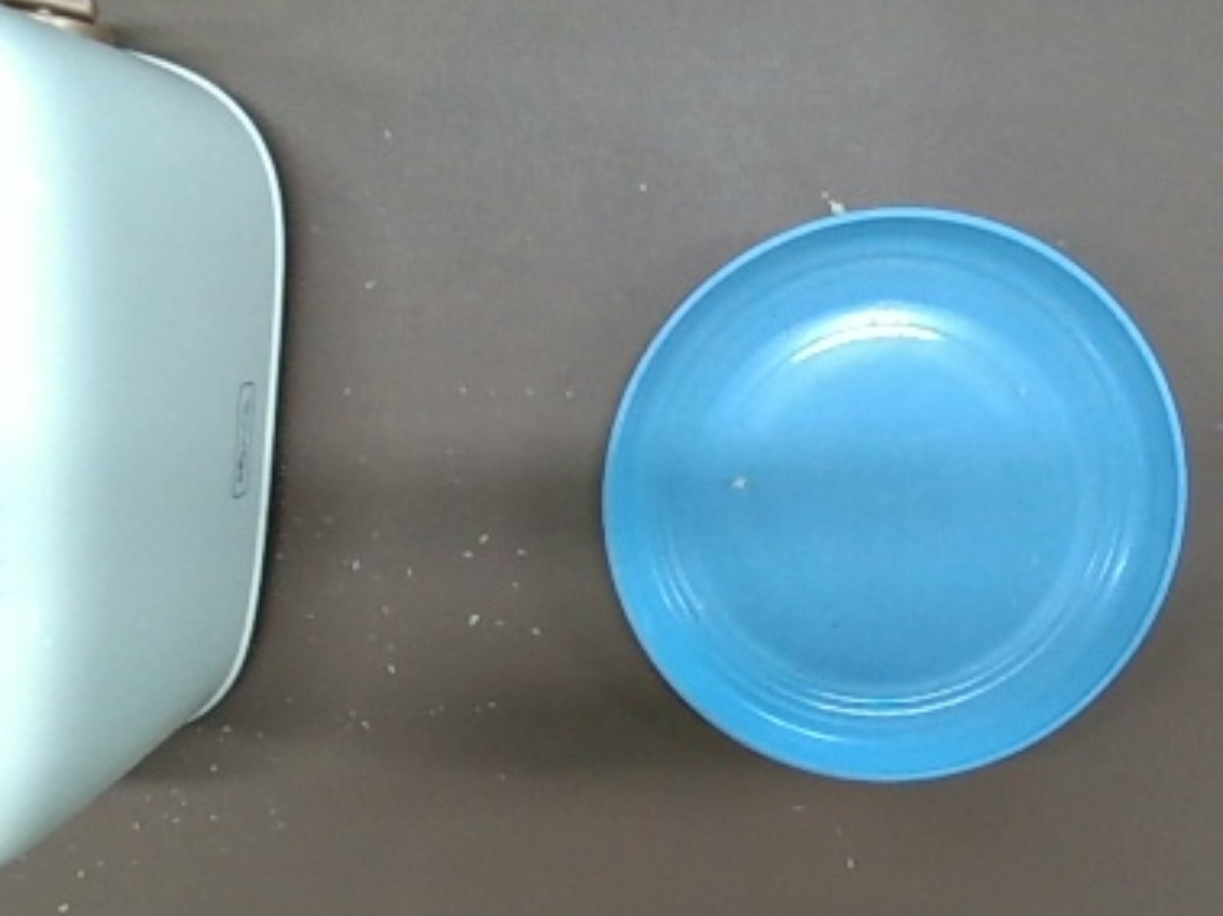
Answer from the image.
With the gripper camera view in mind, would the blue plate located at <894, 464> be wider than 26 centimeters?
No
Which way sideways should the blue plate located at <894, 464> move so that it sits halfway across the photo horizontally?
Left
